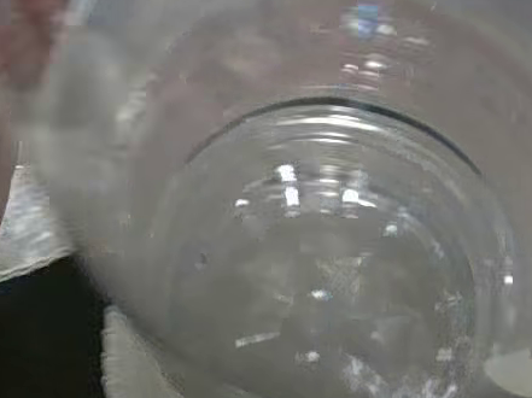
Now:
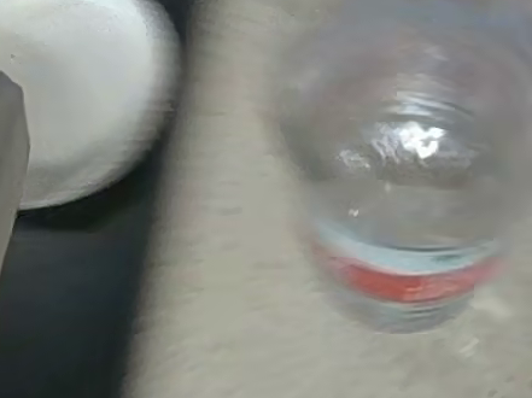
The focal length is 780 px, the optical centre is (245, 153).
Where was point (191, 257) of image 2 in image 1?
out of view
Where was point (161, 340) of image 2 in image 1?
out of view
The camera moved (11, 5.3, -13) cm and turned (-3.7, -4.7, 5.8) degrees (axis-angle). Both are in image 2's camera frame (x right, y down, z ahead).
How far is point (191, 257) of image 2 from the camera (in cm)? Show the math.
In image 1: out of view, so can't triangulate
Estimated depth ≈ 29.4 cm
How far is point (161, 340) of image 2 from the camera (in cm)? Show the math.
In image 1: out of view, so can't triangulate
Estimated depth ≈ 28.3 cm
